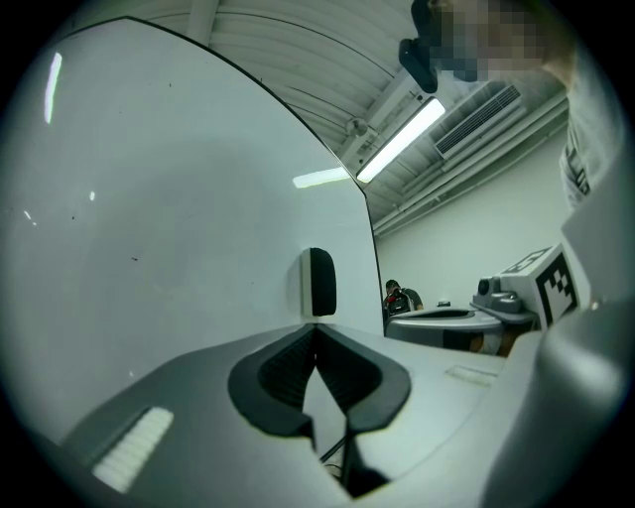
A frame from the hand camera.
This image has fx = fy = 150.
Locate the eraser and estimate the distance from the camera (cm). (x=318, y=282), 23.2 centimetres
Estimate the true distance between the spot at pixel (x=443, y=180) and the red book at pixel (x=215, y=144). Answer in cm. There isn't a red book in this view.
